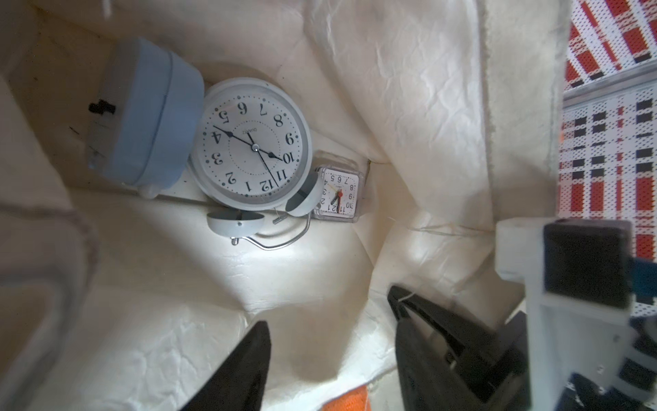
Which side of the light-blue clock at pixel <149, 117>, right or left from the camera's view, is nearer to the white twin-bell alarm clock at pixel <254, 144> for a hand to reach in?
right
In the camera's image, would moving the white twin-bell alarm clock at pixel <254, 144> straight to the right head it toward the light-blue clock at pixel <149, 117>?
no
